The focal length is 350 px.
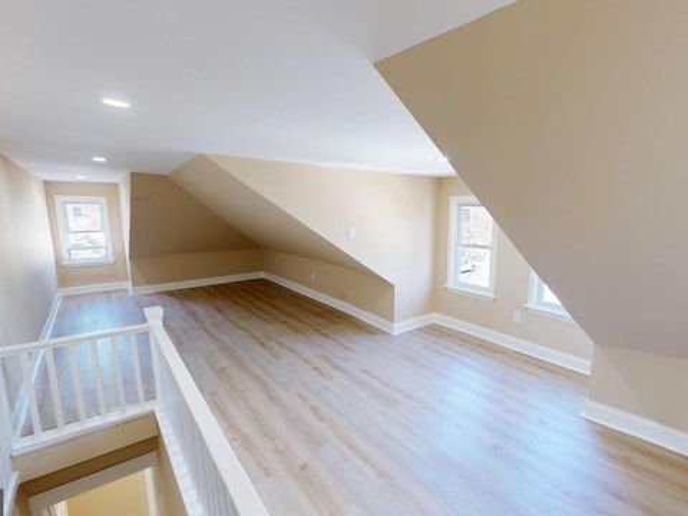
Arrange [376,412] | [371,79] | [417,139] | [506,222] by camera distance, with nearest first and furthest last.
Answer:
1. [371,79]
2. [506,222]
3. [417,139]
4. [376,412]

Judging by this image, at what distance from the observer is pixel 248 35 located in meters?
1.01

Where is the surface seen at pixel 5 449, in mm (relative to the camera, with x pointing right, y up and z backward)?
(-2143, -1225, -2454)

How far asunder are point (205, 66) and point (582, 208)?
4.93ft

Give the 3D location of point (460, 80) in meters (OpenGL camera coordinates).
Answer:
(0.37, 0.55, -1.03)

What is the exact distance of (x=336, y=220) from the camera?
3925 mm

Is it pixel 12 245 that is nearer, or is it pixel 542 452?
pixel 542 452

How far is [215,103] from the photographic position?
1.71 m

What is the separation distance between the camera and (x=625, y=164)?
40.2 inches

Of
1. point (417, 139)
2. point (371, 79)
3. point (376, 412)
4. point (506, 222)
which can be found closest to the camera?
point (371, 79)

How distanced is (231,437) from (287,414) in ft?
1.43

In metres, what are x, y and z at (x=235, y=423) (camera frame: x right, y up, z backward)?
(-0.81, -1.27, -2.76)

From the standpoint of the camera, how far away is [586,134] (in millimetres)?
991

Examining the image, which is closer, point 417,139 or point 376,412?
point 417,139

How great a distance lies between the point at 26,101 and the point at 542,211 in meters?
2.41

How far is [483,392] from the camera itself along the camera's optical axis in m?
3.04

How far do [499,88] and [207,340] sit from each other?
4224mm

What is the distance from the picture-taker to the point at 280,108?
173 centimetres

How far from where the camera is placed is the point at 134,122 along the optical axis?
213cm

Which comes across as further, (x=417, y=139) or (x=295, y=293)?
(x=295, y=293)

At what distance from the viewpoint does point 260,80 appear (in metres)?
1.38

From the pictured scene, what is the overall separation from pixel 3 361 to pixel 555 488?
12.2ft

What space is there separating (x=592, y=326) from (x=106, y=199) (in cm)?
755
